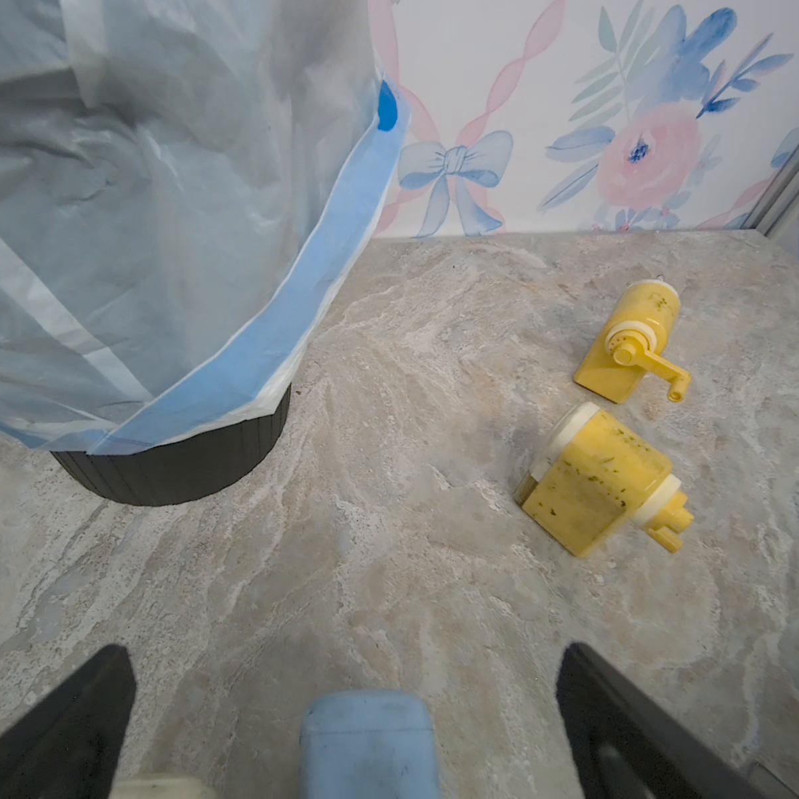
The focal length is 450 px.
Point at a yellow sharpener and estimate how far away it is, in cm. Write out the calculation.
Position in the image: (598, 481)
Edge pixels: (544, 447), (677, 549)
Size in pixels = √((677 − 544)² + (549 − 447)²) = 168 px
Physical size ≈ 11.1 cm
Depth = focal length × physical size / size in pixels = 450 × 11.1 / 168 = 29.7 cm
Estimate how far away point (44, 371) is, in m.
0.178
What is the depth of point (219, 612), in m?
0.275
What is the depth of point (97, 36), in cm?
10.7
